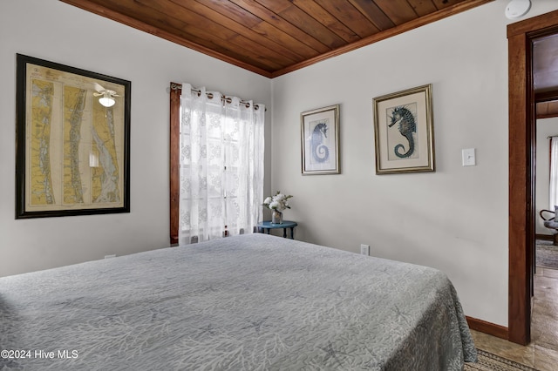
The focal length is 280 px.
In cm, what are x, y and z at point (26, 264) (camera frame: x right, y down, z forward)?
(-172, 54, 190)

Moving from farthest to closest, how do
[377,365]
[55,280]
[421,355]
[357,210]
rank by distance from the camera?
[357,210] → [55,280] → [421,355] → [377,365]

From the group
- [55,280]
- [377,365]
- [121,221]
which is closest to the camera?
[377,365]

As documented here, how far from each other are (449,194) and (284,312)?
1.94 meters

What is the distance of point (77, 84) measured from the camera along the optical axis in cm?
211

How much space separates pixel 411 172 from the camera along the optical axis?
2.44 m

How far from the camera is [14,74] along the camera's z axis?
1869mm

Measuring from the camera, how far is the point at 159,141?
2.55 metres

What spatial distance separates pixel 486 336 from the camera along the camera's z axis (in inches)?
81.4

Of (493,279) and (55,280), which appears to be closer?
(55,280)

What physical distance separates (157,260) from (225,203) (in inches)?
57.8

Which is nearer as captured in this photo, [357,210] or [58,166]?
[58,166]

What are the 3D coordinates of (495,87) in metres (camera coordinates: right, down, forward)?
(1.59, -0.72, 2.05)

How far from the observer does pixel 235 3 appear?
7.04ft

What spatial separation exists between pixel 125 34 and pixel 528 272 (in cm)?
362

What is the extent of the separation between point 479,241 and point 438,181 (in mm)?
536

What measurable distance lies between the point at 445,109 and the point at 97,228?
116 inches

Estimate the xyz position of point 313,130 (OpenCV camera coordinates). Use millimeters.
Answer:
(388, -623, 3145)

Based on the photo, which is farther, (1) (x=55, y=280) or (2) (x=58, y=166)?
(2) (x=58, y=166)

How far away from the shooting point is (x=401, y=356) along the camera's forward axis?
76cm

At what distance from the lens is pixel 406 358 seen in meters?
0.78

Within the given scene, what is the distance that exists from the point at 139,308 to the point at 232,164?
2.22 metres

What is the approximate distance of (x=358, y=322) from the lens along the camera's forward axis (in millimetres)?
834
